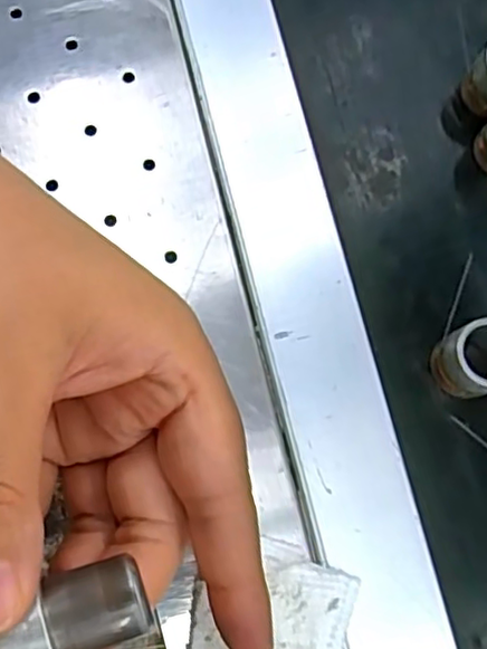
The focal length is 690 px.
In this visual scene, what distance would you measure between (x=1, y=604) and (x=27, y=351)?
5.4 cm

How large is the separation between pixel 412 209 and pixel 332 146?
4.1cm

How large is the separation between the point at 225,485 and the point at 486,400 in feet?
0.471

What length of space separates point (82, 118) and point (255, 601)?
0.200 m

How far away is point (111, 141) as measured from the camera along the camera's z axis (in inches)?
10.98

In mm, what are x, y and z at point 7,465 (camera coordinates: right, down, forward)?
(-51, 30, 138)

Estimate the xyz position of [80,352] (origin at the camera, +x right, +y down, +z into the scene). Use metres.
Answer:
(-0.039, 0.007, 0.158)

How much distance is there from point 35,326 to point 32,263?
15 millimetres

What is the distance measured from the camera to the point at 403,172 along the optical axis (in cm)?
30.0

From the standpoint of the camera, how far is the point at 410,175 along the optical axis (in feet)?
0.985

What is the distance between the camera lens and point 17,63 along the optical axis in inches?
11.15

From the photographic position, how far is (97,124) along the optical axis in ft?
0.918

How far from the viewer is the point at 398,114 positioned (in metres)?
0.305

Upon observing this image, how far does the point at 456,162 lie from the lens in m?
0.306

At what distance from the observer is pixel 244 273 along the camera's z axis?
270mm

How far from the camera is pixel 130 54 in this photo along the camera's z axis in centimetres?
28.7

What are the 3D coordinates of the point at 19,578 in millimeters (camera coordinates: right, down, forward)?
(-47, 54, 134)
